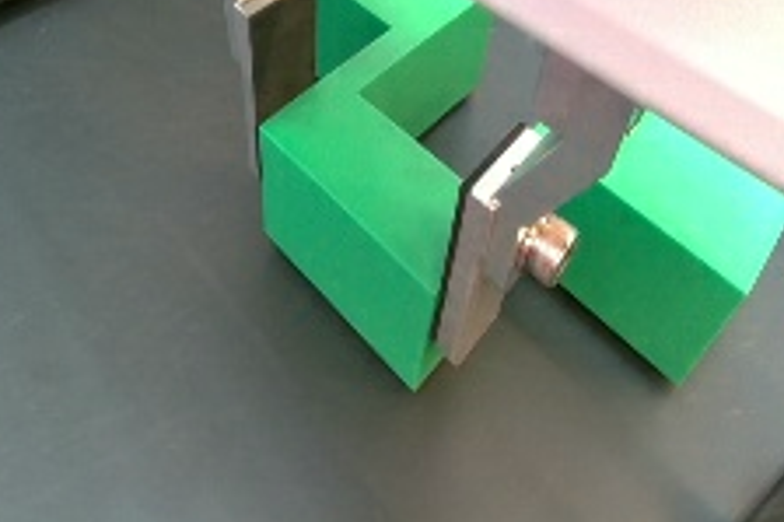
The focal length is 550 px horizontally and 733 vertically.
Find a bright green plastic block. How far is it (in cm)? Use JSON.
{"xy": [355, 197], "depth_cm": 14.6}
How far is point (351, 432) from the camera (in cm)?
14.5
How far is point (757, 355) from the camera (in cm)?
16.2
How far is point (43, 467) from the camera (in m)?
0.136
